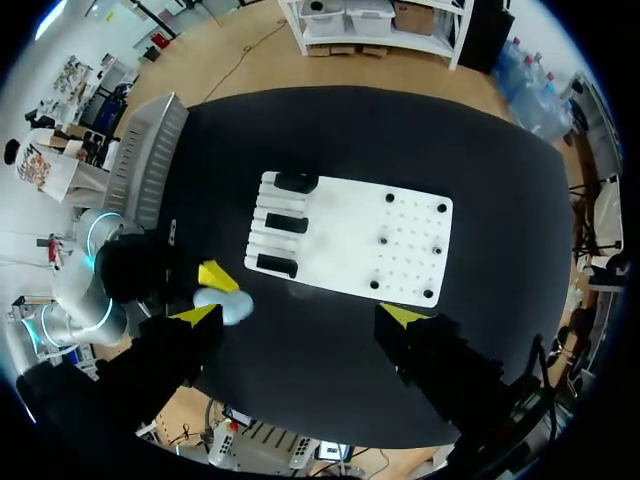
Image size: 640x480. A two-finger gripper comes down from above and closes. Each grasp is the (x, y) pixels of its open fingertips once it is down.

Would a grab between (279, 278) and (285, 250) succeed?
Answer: Yes

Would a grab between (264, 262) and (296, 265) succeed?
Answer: No

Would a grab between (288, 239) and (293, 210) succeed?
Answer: Yes

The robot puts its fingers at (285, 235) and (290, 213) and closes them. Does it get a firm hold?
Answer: Yes

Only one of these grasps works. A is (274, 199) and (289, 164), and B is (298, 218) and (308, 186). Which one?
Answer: A

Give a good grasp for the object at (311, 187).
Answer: [[295, 200], [303, 170]]

